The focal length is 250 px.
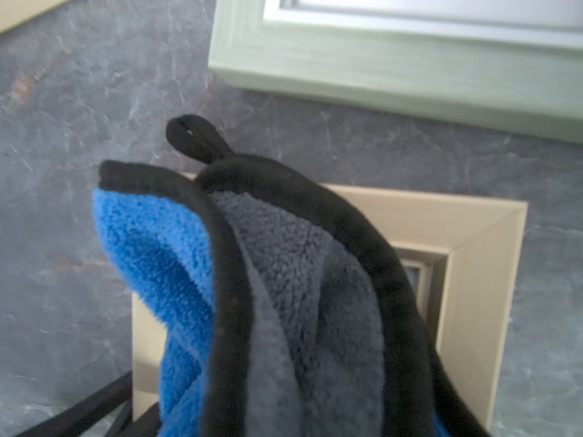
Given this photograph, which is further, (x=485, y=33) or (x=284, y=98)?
(x=284, y=98)

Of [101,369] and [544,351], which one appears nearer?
[544,351]

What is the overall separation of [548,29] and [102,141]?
189 mm

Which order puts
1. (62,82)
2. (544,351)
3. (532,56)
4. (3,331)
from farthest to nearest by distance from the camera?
1. (3,331)
2. (62,82)
3. (544,351)
4. (532,56)

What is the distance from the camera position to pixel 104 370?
15.0 centimetres

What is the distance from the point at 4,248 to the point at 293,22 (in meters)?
0.22

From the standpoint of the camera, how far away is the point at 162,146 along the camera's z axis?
123 mm

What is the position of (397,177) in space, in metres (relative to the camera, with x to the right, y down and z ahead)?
(0.042, -0.015, 0.097)

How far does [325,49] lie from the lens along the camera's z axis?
0.268ft

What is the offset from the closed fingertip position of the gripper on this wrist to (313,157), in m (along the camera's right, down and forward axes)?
(0.004, -0.074, 0.009)

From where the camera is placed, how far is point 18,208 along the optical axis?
6.04 inches

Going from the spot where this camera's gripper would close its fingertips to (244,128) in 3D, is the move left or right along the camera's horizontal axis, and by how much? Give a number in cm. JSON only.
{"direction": "left", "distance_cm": 2.7}

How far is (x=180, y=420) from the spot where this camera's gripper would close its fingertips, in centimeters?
4.5

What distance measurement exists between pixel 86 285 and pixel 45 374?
7.5cm

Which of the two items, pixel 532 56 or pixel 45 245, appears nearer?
pixel 532 56

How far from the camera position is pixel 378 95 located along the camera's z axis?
8.3 centimetres

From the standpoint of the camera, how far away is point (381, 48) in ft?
0.26

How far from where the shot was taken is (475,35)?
0.07 metres

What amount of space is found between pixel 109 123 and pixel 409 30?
0.14m

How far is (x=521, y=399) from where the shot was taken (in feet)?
0.31

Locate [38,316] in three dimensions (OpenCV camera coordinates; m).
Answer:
(-0.163, 0.059, 0.160)

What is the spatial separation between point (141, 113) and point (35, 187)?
88 mm

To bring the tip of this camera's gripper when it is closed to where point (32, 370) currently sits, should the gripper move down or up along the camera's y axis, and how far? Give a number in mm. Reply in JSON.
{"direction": "down", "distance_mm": 46}

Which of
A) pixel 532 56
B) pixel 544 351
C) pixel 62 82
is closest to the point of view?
pixel 532 56

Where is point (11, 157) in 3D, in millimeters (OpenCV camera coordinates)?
(-171, -35, 150)

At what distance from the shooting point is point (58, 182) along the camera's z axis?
0.14 metres

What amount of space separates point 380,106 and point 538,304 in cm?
9.0
